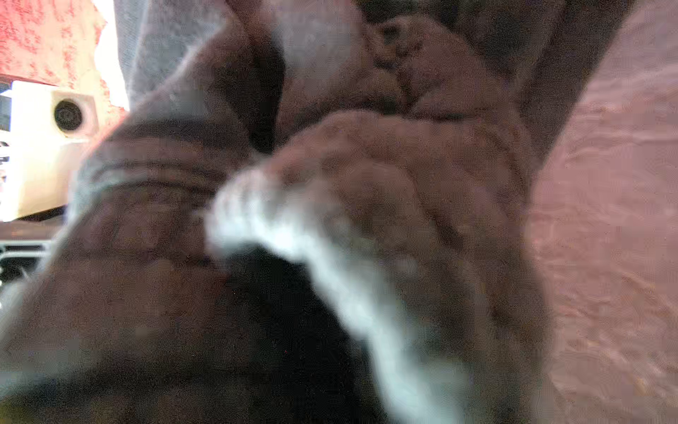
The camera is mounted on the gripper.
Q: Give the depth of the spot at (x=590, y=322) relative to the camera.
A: 62 millimeters.
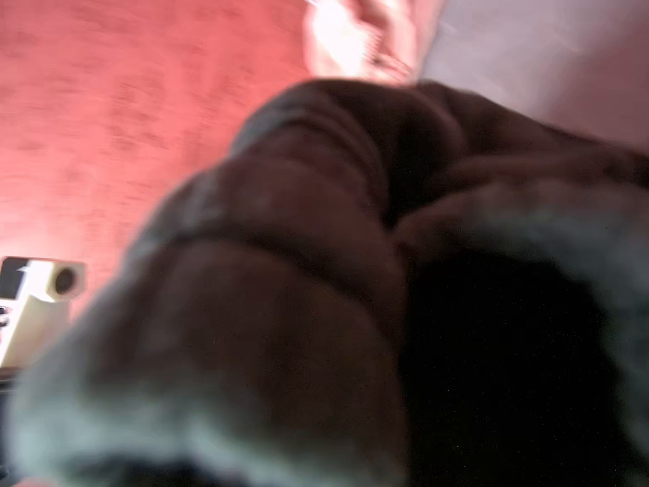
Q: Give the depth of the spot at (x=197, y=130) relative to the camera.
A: 492 millimeters.
